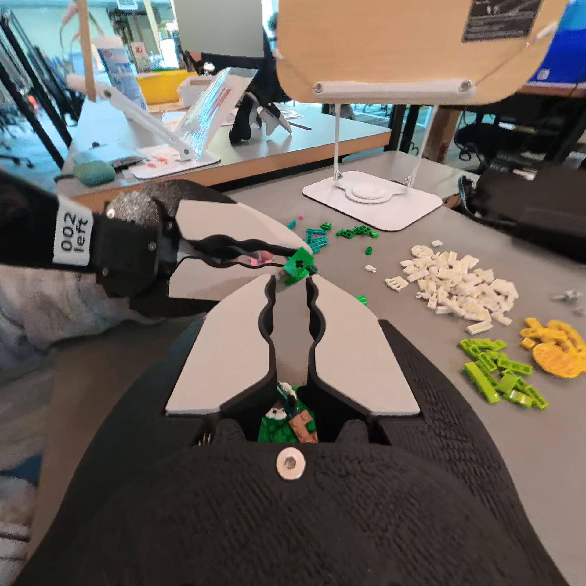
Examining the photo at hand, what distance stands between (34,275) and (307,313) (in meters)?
0.267

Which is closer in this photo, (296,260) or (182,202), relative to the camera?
(296,260)

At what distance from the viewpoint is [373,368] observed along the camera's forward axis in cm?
7.5

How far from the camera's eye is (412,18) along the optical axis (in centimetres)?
30.9

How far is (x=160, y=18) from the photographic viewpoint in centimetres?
395.7

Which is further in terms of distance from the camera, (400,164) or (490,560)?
(400,164)

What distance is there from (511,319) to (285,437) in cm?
25.1

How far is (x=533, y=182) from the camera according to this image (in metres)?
0.409

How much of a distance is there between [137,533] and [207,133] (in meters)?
0.609

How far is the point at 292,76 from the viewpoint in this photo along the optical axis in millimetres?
375

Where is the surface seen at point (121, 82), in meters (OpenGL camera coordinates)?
(-0.586, 0.719, -0.841)

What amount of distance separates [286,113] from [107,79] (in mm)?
1224

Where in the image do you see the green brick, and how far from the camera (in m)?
(299,261), 0.137 m

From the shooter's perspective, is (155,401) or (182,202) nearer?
(155,401)

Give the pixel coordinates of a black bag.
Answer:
(532, 209)

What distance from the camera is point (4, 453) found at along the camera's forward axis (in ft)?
1.565

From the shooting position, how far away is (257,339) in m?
0.086

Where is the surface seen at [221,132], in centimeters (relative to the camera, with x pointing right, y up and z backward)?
(-20.0, 44.7, -68.7)

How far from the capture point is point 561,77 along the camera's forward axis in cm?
112.8
